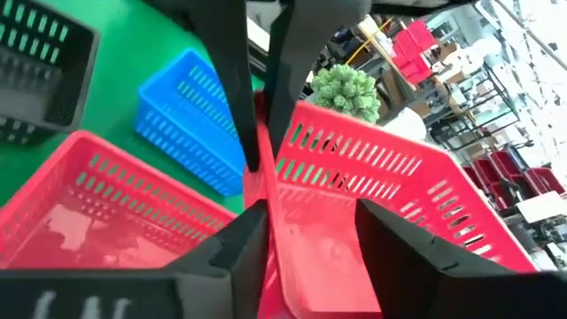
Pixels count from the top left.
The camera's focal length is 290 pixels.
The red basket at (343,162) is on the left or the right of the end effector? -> right
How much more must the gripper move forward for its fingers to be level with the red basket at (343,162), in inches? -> 4
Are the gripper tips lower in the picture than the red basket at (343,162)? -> yes
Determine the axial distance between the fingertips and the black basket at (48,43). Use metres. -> 0.16
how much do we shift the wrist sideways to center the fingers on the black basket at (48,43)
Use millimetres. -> left: 207
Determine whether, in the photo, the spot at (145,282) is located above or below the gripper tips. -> below
